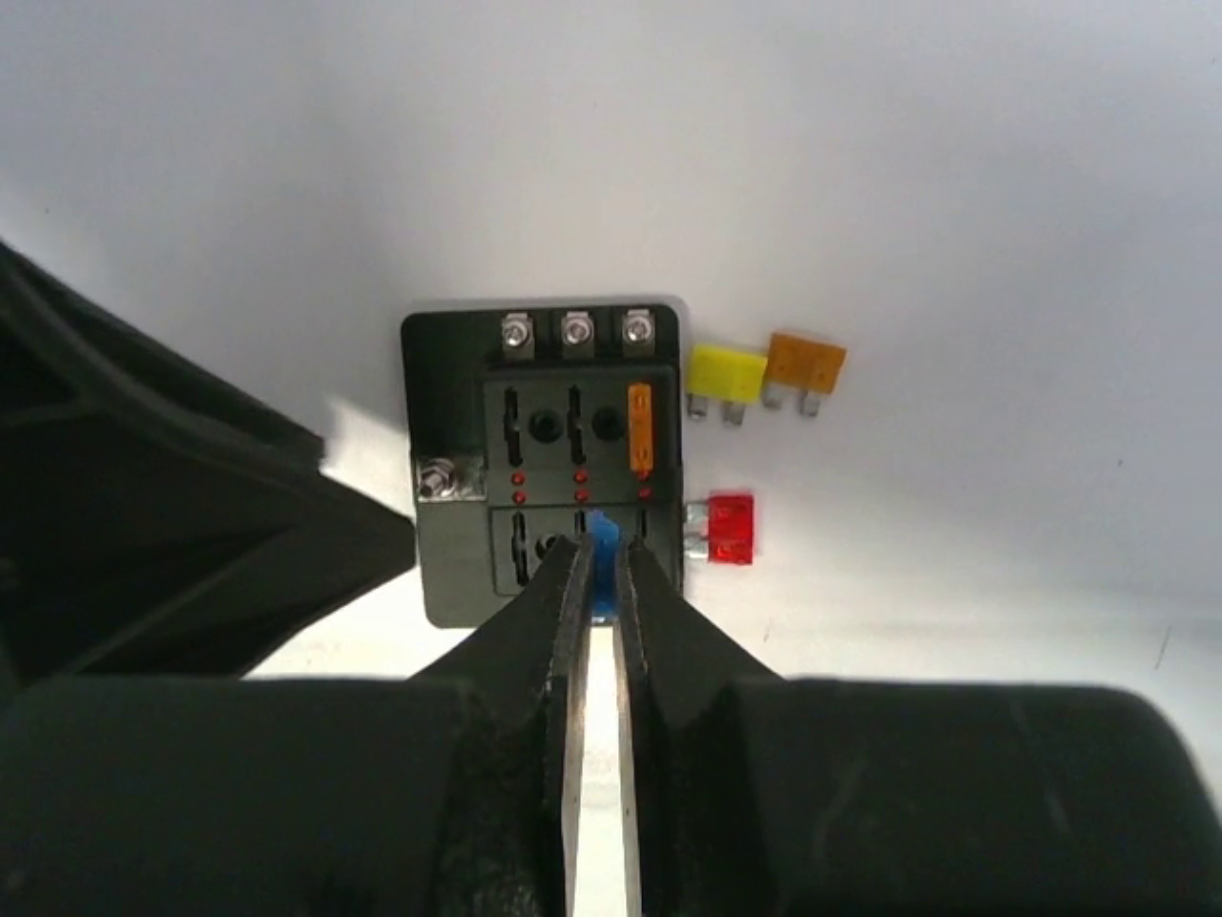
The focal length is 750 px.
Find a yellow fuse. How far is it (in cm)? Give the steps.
Location: (722, 373)
Edges: (689, 379), (758, 392)
Size in pixels = √((758 - 689)² + (392 - 379)²) = 70 px
Actual size ≈ 1.8 cm
Depth = focal length × actual size / size in pixels = 750 × 1.8 / 70 = 19.3 cm
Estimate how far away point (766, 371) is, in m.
0.19
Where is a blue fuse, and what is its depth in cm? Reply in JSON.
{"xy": [604, 530], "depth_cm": 14.3}
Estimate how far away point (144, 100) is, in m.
0.18
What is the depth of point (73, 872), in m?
0.03
